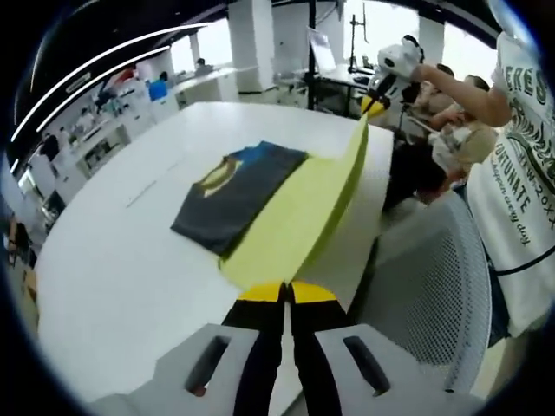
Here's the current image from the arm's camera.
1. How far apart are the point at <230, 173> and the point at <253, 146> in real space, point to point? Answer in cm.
About 14 centimetres
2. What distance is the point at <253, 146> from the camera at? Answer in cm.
About 52 centimetres
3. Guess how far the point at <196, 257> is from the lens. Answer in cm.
About 29 centimetres
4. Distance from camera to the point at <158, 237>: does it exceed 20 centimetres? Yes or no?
Yes
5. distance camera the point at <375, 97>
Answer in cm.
About 30 centimetres
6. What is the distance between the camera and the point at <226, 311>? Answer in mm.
About 233 millimetres
